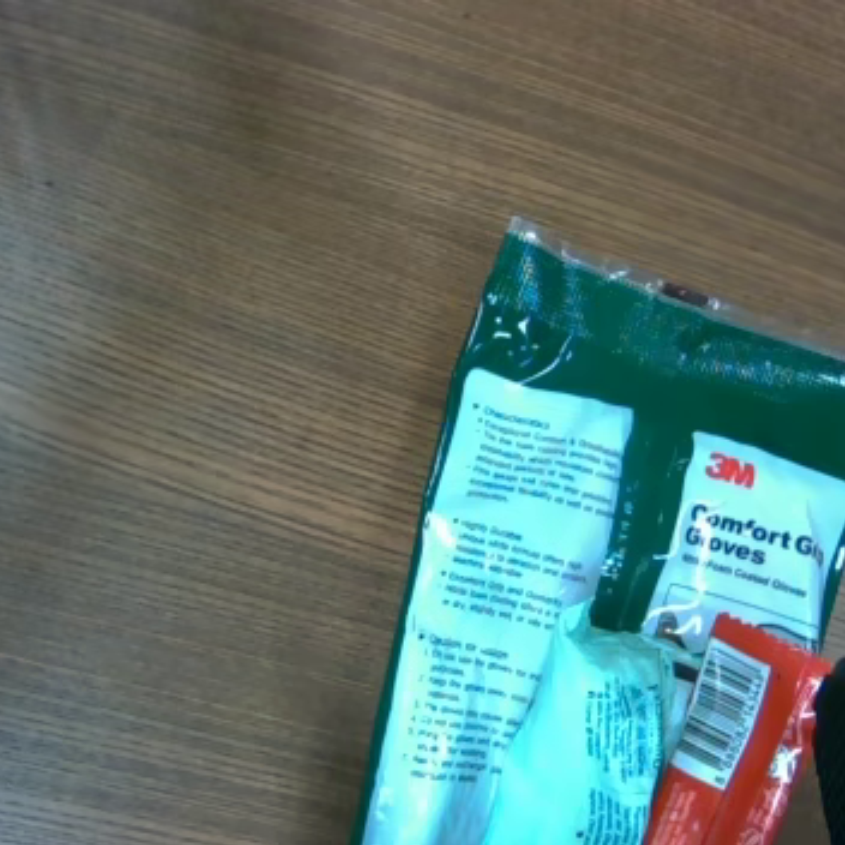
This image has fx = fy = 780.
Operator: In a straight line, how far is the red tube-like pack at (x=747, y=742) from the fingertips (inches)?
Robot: 5.1 inches.
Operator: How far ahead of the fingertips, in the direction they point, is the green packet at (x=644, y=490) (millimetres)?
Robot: 127 millimetres.
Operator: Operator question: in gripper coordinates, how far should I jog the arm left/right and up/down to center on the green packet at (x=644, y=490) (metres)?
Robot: 0.069 metres to the right / 0.044 metres down.
